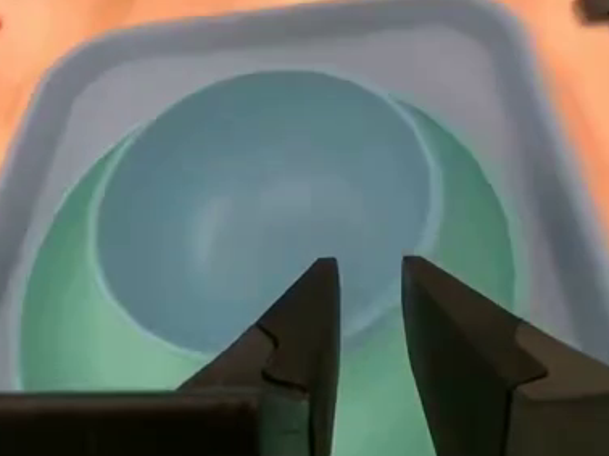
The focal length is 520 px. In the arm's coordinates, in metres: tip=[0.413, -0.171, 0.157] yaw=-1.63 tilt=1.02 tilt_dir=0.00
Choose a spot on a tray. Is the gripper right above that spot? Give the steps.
Tray: pixel (427, 47)
Where the gripper would land: (371, 442)
Offset right in the image ≈ 0.058 m
Offset up in the image ≈ 0.262 m
Image right, in the arm's axes = (cos(yaw), sin(yaw)) = (cos(-1.63), sin(-1.63)) = (-0.059, -0.998)
Image up, in the arm's axes = (-sin(yaw), cos(yaw)) = (0.998, -0.059)
Move = offset right · image right + offset up · image up = 0.058 · (-0.059, -0.998) + 0.262 · (0.998, -0.059) = (0.258, -0.073) m
New position = tip + move = (0.413, -0.171) + (0.258, -0.073) = (0.671, -0.244) m
Distance to move = √(0.258² + (-0.073)²) = 0.268 m
Lined up (within 0.02 m)? 0.268 ≥ 0.02, so no
